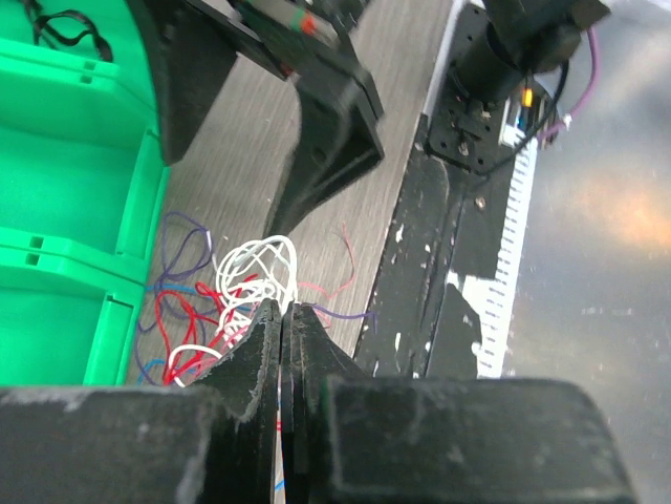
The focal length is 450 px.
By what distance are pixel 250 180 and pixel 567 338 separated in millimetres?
318

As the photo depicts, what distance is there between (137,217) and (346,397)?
0.980 ft

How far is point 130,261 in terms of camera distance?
0.29m

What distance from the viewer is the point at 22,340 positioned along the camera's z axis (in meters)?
0.29

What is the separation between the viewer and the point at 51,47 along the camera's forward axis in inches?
13.71

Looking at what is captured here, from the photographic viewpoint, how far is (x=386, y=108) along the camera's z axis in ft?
1.45

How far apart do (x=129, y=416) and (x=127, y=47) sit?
42.3cm

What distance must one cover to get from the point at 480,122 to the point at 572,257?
15.9cm

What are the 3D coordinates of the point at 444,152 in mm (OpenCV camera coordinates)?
(102, -94, 439)

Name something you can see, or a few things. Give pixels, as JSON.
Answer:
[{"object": "black cable", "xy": [66, 29]}]

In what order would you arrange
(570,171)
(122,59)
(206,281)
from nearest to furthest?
(206,281), (122,59), (570,171)

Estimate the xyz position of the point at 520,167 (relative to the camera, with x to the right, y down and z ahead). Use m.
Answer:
(0.184, -0.085, 0.470)

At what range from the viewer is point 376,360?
369 mm

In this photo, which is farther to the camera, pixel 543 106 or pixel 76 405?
pixel 543 106

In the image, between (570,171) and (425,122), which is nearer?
(425,122)

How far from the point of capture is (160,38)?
20.6cm

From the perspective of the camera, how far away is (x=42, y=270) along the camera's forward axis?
0.24m

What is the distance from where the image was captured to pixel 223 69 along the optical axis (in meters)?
0.26
